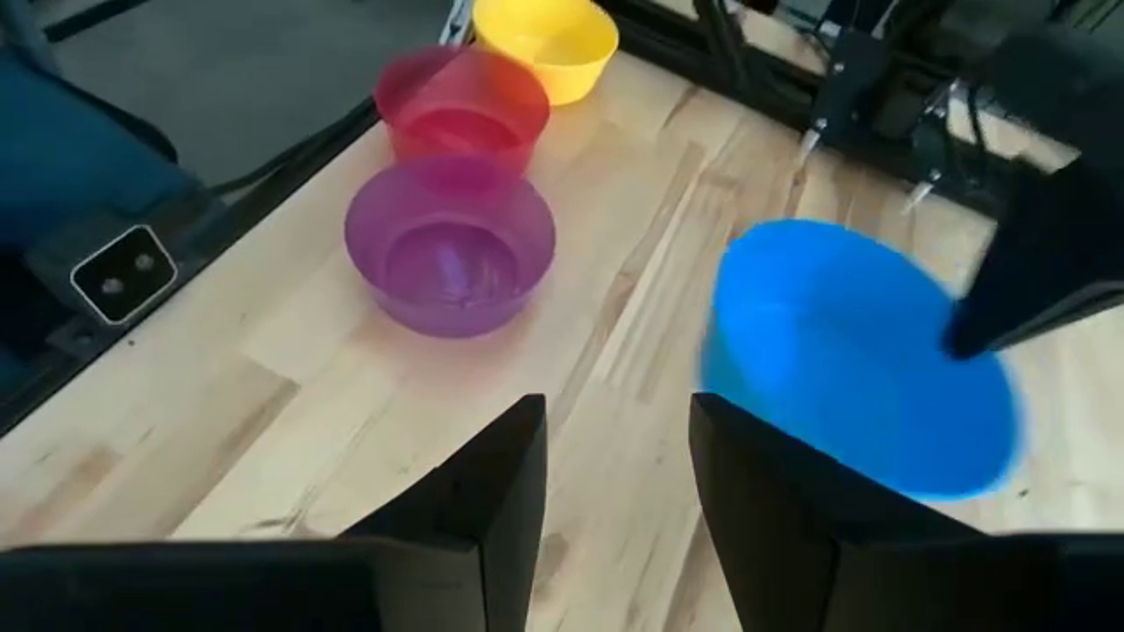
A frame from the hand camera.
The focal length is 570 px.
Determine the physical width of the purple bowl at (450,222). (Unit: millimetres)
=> 119
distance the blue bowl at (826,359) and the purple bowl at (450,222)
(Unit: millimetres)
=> 254
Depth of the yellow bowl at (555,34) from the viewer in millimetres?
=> 508
